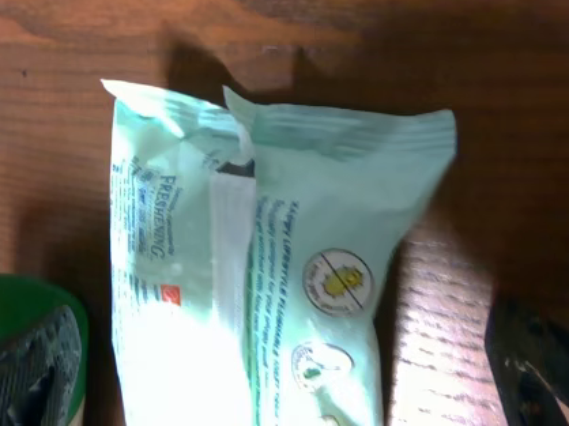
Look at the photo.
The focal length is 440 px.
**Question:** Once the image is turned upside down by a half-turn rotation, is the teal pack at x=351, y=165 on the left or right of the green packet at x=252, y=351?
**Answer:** Left

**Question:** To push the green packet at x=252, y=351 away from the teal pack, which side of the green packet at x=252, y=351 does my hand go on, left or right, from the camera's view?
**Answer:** Right

